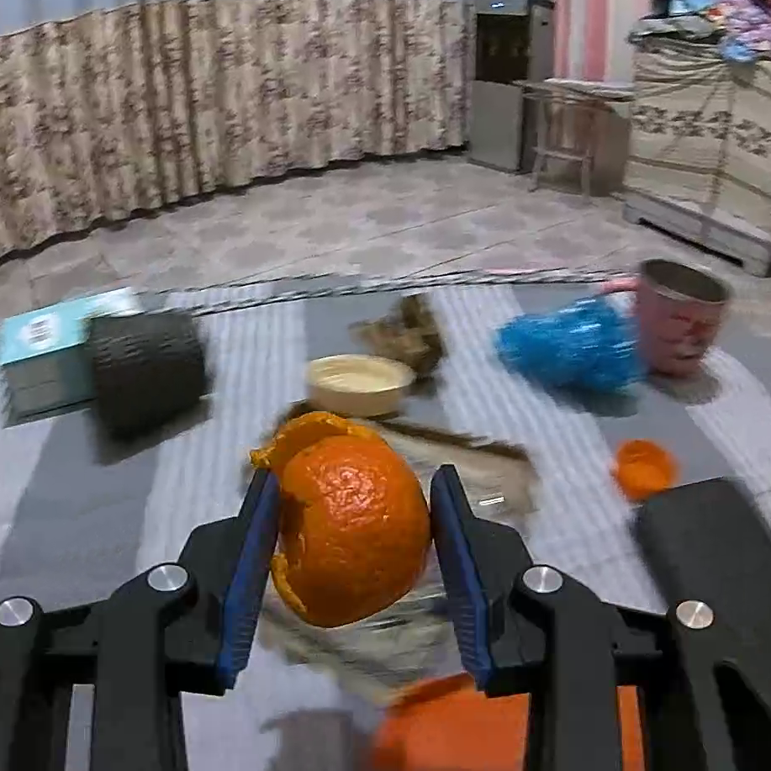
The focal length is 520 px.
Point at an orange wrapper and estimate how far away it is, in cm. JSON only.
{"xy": [496, 736], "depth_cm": 14.4}
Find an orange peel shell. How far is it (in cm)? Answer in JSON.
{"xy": [348, 535], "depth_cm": 10.1}
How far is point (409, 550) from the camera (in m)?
0.105
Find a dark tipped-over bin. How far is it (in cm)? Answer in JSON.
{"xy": [148, 371], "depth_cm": 28.5}
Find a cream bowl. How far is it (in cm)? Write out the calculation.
Location: (360, 380)
Endpoints: (307, 386), (413, 386)
Span in the image = 413 - 307 = 106 px
Physical span: about 6.3 cm
Distance from the camera = focal length * physical span / span in the image = 520 * 6.3 / 106 = 30.9 cm
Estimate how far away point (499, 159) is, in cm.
270.5
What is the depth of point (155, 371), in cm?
28.8
